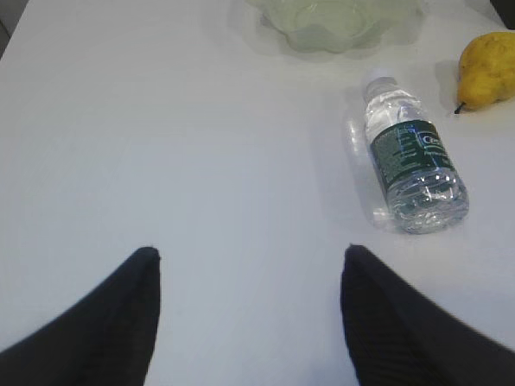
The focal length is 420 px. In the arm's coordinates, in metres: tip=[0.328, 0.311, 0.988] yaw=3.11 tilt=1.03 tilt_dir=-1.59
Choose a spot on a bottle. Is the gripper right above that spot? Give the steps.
Bottle: pixel (410, 166)
Going straight down, the gripper lands: below the picture
Gap right in the picture ≈ 0.131 m
Gap up in the picture ≈ 0.166 m
Picture right, in the arm's axes = (cos(yaw), sin(yaw)) = (cos(3.11), sin(3.11)) = (-1.000, 0.032)
Picture up, in the arm's axes = (-sin(yaw), cos(yaw)) = (-0.032, -1.000)
Move = gap right × picture right + gap up × picture up = 0.131 × (-1.000, 0.032) + 0.166 × (-0.032, -1.000) = (-0.136, -0.162) m
Target = tip + move = (0.328, 0.311) + (-0.136, -0.162) = (0.192, 0.149) m
Distance to move = √((-0.136)² + (-0.162)²) = 0.212 m
Lined up (within 0.02 m)? 0.212 ≥ 0.02, so no
